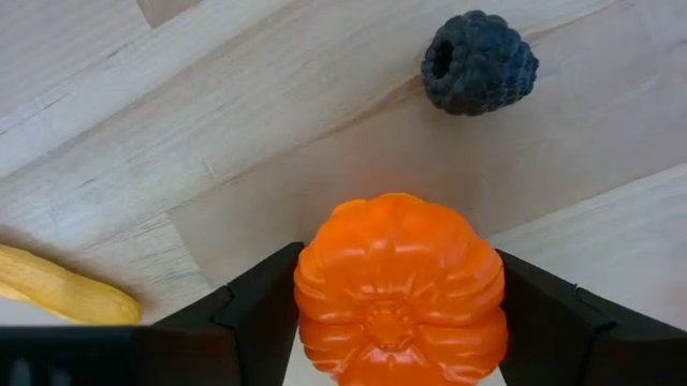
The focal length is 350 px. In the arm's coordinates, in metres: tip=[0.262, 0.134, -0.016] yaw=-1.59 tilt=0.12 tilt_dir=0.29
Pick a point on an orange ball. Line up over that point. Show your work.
Orange ball: at (399, 290)
Going straight down, the gripper lands at: (378, 257)
Error right in the picture ≈ 0.003 m
Error up in the picture ≈ 0.008 m (measured in the arm's xy plane; from this camera angle, the point appears below the landing spot)
Picture right, in the arm's axes = (cos(yaw), sin(yaw)) = (cos(-1.59), sin(-1.59)) = (-0.019, -1.000)
Picture up, in the arm's axes = (-sin(yaw), cos(yaw)) = (1.000, -0.019)
Move = error right × picture right + error up × picture up = 0.003 × (-0.019, -1.000) + 0.008 × (1.000, -0.019) = (0.008, -0.003) m
Target = tip + move = (0.262, 0.134) + (0.008, -0.003) = (0.270, 0.131) m
Distance to move = √(0.008² + (-0.003)²) = 0.009 m
Lined up before the move (within 0.02 m)? 0.009 < 0.02, so yes
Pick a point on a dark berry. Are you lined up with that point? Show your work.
Dark berry: at (479, 62)
Going straight down, the gripper lands at: (378, 257)
Error right in the picture ≈ 0.019 m
Error up in the picture ≈ 0.054 m
Picture right, in the arm's axes = (cos(yaw), sin(yaw)) = (cos(-1.59), sin(-1.59)) = (-0.019, -1.000)
Picture up, in the arm's axes = (-sin(yaw), cos(yaw)) = (1.000, -0.019)
Move = error right × picture right + error up × picture up = 0.019 × (-0.019, -1.000) + 0.054 × (1.000, -0.019) = (0.054, -0.020) m
Target = tip + move = (0.262, 0.134) + (0.054, -0.020) = (0.316, 0.114) m
Distance to move = √(0.054² + (-0.020)²) = 0.058 m
Lined up (within 0.02 m)? 0.058 ≥ 0.02, so no
